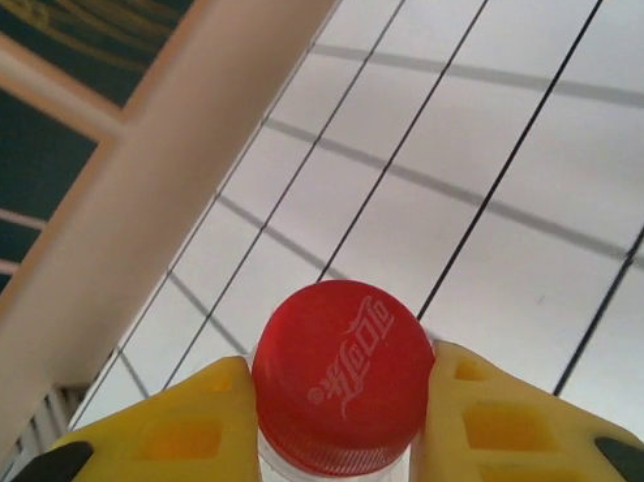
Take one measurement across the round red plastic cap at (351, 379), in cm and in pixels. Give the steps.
True size ≈ 2.7 cm
Endpoints: (253, 364), (426, 392)
Apparent size = √((426 − 253)² + (392 − 364)²) = 175 px
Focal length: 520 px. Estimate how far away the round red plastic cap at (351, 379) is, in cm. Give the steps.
Distance = focal length × true size ÷ apparent size = 520 × 2.7 ÷ 175 = 8.0 cm
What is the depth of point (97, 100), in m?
0.55
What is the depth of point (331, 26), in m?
0.58
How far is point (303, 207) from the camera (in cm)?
48.0
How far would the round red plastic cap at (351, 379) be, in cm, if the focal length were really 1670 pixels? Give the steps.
Distance = focal length × true size ÷ apparent size = 1670 × 2.7 ÷ 175 = 25.8 cm
